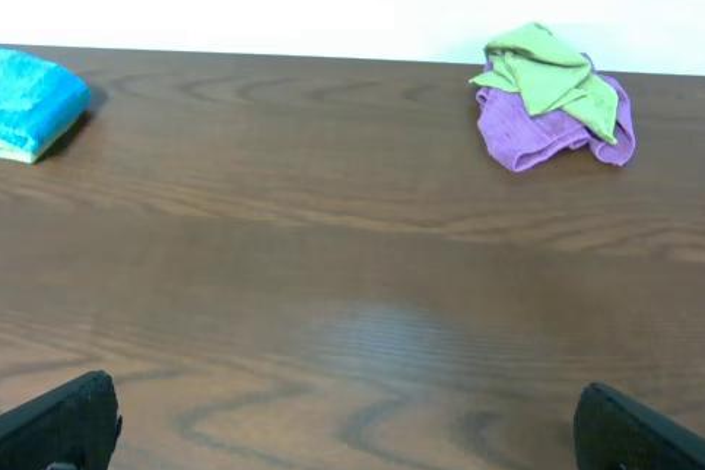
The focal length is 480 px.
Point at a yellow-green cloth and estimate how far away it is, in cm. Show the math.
Location: (543, 70)
Edges: (489, 44), (614, 113)
Span in pixels = √((614 - 489)² + (113 - 44)²) = 143 px
Real span ≈ 18.8 cm
Distance from the camera = focal length × real span / span in pixels = 480 × 18.8 / 143 = 63.1 cm
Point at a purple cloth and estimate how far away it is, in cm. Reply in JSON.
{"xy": [524, 137], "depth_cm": 56.1}
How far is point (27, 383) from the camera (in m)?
0.42
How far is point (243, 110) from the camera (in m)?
0.66
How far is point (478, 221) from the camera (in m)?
0.52
